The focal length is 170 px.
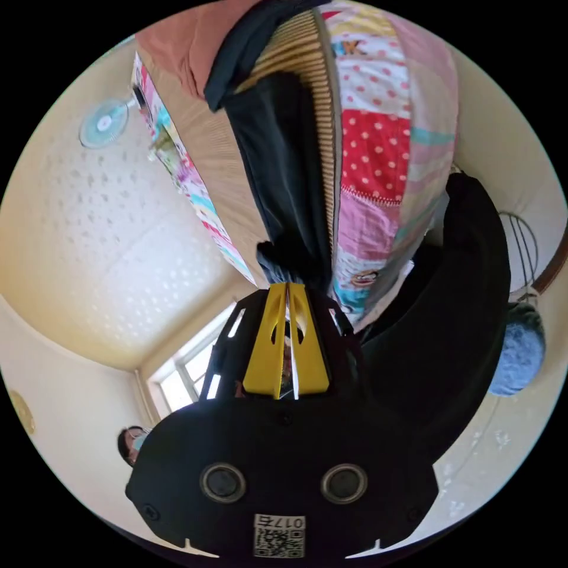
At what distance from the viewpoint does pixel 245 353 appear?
7.1 cm

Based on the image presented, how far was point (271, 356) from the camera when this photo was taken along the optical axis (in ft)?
0.234

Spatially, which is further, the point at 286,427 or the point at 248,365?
the point at 248,365

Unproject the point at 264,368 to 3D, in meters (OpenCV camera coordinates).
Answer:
(-0.009, 0.033, 0.066)

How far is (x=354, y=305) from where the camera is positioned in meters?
0.316

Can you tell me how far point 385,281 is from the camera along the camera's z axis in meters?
0.284

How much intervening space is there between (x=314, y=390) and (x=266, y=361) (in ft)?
0.078

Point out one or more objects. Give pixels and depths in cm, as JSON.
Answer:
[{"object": "pants", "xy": [284, 178], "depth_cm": 19.3}]

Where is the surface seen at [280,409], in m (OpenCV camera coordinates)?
(-0.001, 0.039, 0.047)

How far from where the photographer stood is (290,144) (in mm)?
145

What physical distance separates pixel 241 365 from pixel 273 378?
1.5 cm

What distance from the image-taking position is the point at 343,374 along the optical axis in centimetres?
6.2

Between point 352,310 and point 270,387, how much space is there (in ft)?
1.006

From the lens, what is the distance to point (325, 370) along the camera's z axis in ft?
0.211

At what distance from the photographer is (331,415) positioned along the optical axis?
44 millimetres
